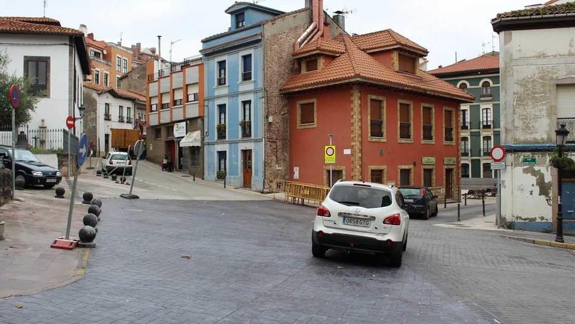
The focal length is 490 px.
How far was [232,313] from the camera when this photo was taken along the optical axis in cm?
607

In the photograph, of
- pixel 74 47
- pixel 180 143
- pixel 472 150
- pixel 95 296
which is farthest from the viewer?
pixel 472 150

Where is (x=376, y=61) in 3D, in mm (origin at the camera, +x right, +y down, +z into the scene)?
(5738, -6431, 31734)

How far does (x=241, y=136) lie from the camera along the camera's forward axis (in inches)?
1278

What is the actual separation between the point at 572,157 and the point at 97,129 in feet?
146

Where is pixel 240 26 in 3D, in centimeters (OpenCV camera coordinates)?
(-336, -960, 3500)

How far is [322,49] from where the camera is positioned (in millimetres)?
30281

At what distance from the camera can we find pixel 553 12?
60.2 feet

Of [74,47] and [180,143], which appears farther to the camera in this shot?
[180,143]

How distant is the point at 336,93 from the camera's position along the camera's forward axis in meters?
28.8

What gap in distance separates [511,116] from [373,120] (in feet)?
35.4

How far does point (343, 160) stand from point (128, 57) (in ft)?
187

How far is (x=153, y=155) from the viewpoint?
44.1 m

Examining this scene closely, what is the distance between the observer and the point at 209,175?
34.9m

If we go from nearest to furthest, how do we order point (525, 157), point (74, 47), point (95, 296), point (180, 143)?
1. point (95, 296)
2. point (525, 157)
3. point (74, 47)
4. point (180, 143)

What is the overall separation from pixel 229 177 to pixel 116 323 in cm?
2762

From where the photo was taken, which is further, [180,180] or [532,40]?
[180,180]

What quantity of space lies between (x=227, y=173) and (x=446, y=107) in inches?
643

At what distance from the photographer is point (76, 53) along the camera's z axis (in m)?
32.9

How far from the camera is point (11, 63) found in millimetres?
29219

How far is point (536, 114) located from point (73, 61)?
84.9ft

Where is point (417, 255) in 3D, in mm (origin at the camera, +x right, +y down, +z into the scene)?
(3022, 2166, 11438)
